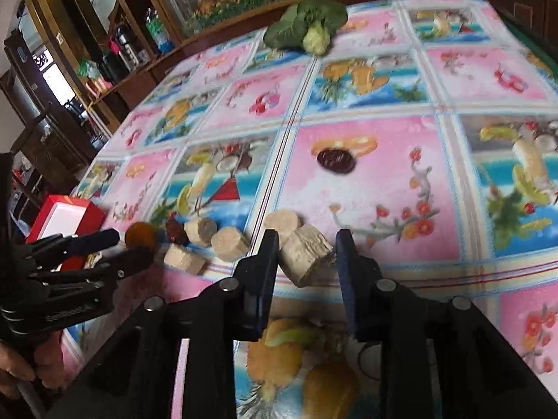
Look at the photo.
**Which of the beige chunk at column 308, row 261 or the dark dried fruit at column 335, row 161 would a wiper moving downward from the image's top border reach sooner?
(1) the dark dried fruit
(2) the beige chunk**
1

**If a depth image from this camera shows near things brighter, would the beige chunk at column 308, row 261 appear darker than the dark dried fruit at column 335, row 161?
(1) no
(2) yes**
1

